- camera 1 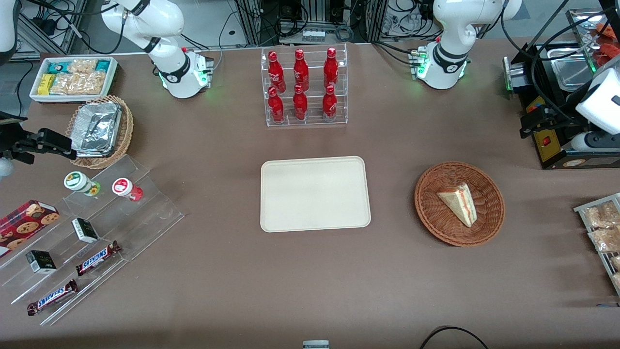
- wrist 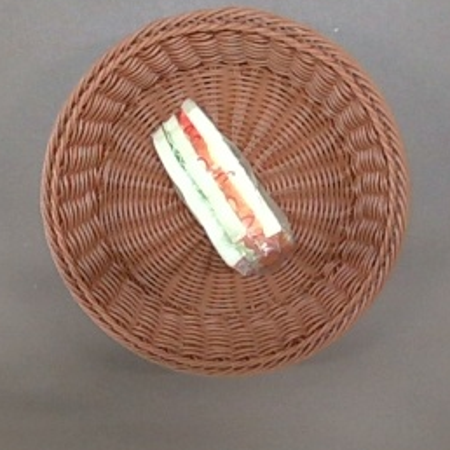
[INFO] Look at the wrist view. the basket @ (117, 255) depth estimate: 59 centimetres
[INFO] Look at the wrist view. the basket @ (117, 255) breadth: 29 centimetres
